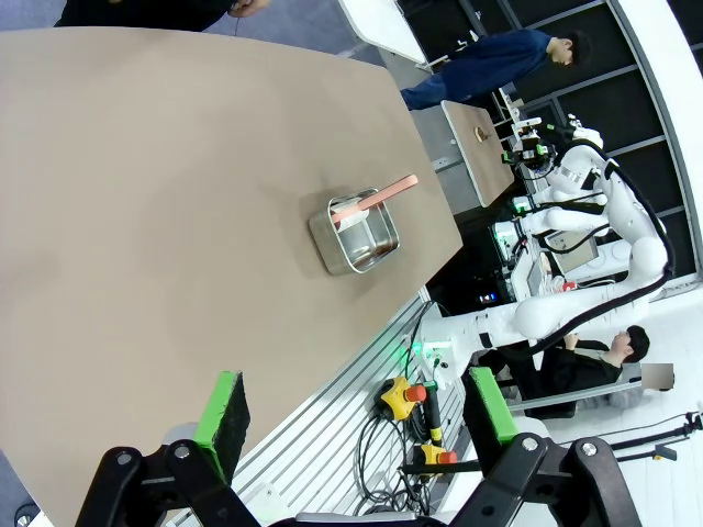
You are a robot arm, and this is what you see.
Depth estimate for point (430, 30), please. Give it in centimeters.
Its depth is about 351.0 cm.
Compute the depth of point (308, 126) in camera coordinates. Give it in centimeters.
About 70.9 cm from the camera.
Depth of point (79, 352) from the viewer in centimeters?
Depth: 31.8 cm.
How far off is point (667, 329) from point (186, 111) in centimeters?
The distance is about 401.0 cm.
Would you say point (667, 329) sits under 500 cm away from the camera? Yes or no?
Yes.
